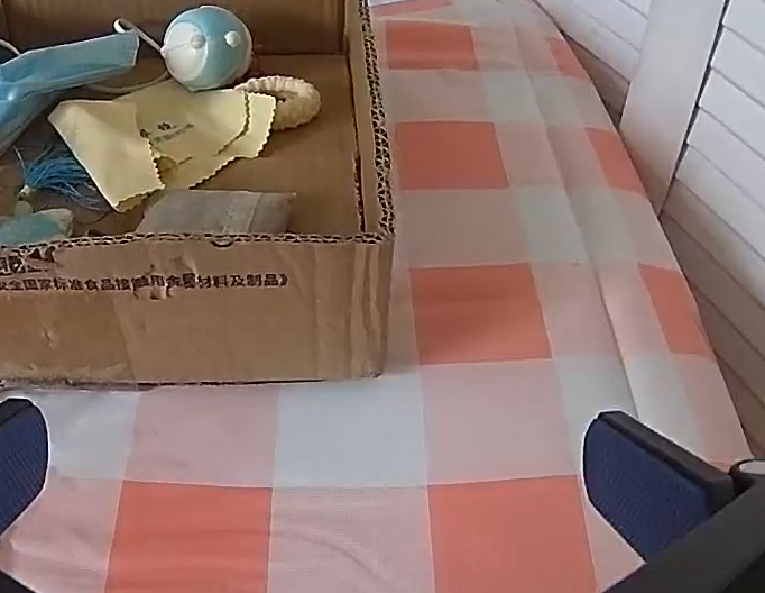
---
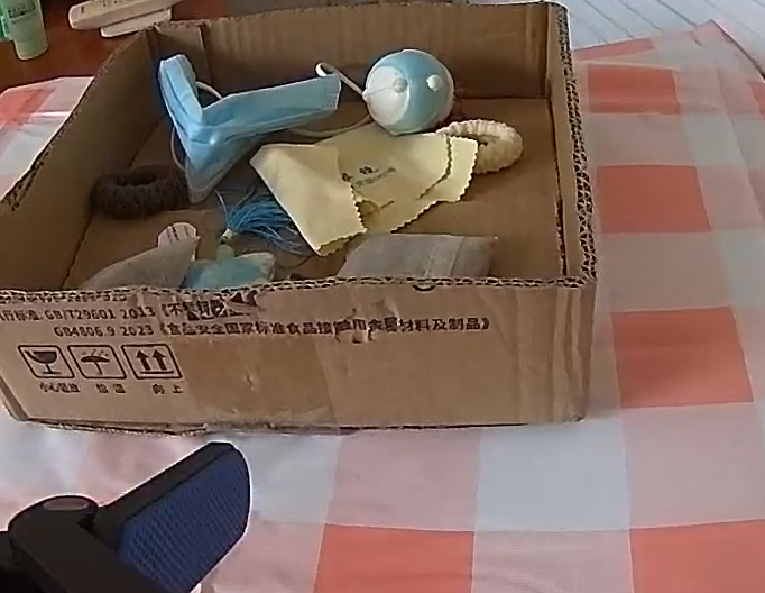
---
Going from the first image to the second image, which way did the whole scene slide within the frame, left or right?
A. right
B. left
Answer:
A.
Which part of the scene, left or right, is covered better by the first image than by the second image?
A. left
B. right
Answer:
B.
